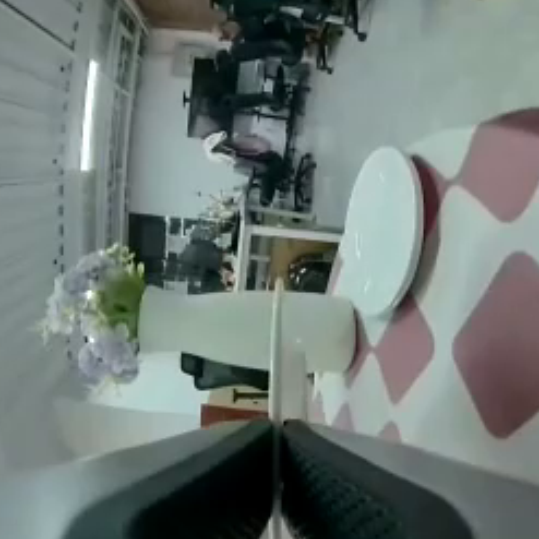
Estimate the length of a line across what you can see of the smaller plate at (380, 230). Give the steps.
Physical size ~ 15.2 cm
Opposite edges: (365, 322), (401, 151)
Size in the image = sqrt((401 - 365)**2 + (322 - 151)**2) = 175 px
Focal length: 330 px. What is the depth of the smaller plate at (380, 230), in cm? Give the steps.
Depth = focal length * physical size / size in the image = 330 * 15.2 / 175 = 28.7 cm
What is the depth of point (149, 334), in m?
0.327
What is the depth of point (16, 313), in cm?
273.1
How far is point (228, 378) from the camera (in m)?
2.323
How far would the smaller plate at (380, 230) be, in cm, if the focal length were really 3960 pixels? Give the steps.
Depth = focal length * physical size / size in the image = 3960 * 15.2 / 175 = 344.0 cm
